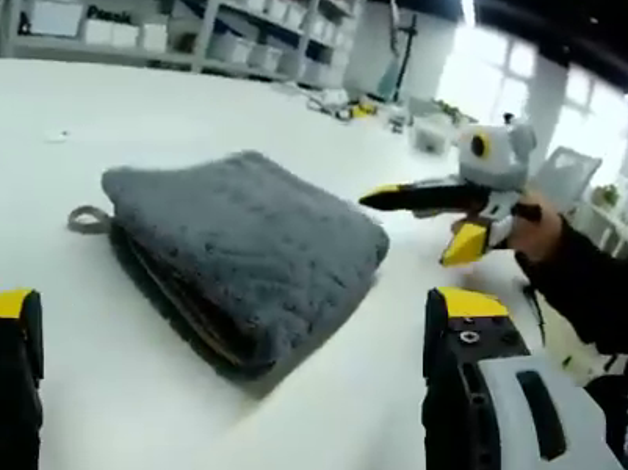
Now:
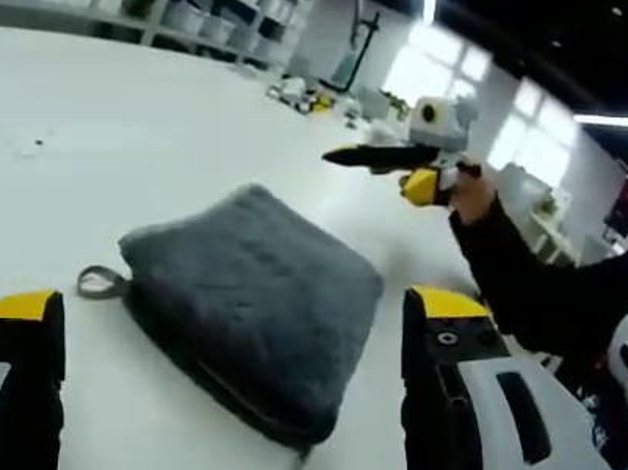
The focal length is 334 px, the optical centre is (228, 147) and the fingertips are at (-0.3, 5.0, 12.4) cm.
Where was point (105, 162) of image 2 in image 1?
[123, 148]
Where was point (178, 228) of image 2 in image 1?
[159, 175]
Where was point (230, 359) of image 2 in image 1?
[203, 290]
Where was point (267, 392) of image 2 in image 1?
[235, 320]
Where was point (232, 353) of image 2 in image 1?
[205, 284]
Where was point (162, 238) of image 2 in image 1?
[142, 181]
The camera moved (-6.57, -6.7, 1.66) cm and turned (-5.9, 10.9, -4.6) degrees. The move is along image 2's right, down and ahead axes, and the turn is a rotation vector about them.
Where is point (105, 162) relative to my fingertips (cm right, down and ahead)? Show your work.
Same point in image 1: (123, 148)
Lens distortion: small
Corrected for the turn = (123, 148) rotated by (5.9, -10.9, 4.6) degrees = (49, 100)
Disparity in y = 100 - 162 = -62 px
Pixels from centre = 100 - 147 = -47 px
Depth = (focal length * move down - pixels from centre * move ahead) / disparity = (334 * (-6.7) - (-47) * 1.66) / (-62) = (-2237.8 - (-78.02)) / (-62) = -2159.78 / (-62) = 34.8 cm
Right of the camera ≈ -13.4 cm
Down from the camera ≈ 1.6 cm
From the fingertips = (right, down, depth) - fingertips = (-13.4, 1.6, 34.8) - (-0.3, 5.0, 12.4) = (-13.1, -3.4, 22.4) cm
Would closing now pinch that exact spot? no
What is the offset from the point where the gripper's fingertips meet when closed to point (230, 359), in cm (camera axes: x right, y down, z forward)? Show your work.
Same point in image 1: (203, 290)
Lens distortion: too large to triangulate
Depth ≈ 15.1 cm
Right of the camera ≈ 0.1 cm
Down from the camera ≈ 11.2 cm
From the fingertips = (right, down, depth) - fingertips = (0.1, 11.2, 15.1) - (-0.3, 5.0, 12.4) = (0.4, 6.2, 2.7) cm
Would closing now pinch that exact spot? no
